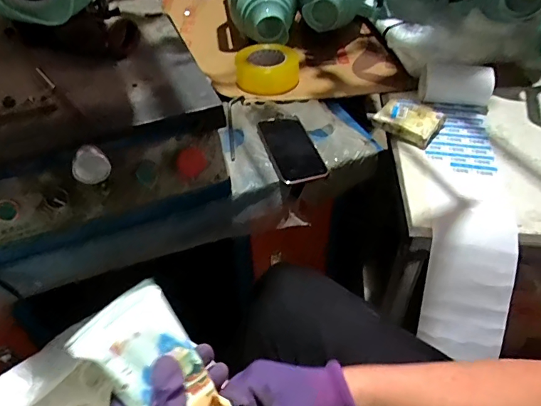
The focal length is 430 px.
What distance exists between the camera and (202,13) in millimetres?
1140

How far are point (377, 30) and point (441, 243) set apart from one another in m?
0.592

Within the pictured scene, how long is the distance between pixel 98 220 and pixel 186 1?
80.0 cm

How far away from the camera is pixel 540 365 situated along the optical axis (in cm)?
41.4

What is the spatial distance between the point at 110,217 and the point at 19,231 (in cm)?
11.3

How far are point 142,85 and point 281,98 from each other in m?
0.328

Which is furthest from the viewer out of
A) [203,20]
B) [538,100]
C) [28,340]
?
[203,20]

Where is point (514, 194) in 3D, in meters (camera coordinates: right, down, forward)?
(0.352, -0.013, 0.627)

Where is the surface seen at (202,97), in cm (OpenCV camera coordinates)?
(-9.0, -14.0, 57.5)

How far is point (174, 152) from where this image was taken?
24.27 inches

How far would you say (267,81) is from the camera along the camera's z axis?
34.03 inches

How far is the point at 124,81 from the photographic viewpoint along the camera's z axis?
0.599 metres

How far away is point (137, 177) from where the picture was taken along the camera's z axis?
0.609 metres

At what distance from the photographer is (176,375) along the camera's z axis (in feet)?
1.081

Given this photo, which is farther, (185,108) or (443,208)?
(443,208)

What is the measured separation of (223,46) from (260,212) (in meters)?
0.527

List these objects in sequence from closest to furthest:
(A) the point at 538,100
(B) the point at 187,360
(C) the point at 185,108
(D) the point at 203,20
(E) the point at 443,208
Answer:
(B) the point at 187,360, (C) the point at 185,108, (E) the point at 443,208, (A) the point at 538,100, (D) the point at 203,20

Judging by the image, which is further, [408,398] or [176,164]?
[176,164]

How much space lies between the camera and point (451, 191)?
64.2 cm

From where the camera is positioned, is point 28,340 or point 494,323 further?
point 28,340

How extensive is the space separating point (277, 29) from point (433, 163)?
1.492 feet

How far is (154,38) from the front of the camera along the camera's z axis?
692 millimetres

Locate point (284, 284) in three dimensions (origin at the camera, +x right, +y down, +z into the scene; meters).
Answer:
(0.015, 0.090, 0.481)
